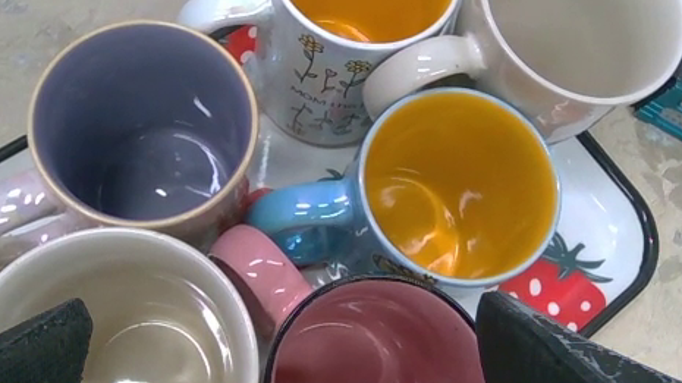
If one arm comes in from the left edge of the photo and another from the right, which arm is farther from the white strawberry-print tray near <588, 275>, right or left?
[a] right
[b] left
[b] left

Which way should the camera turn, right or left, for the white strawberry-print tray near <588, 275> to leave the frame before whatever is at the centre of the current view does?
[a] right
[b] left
[b] left

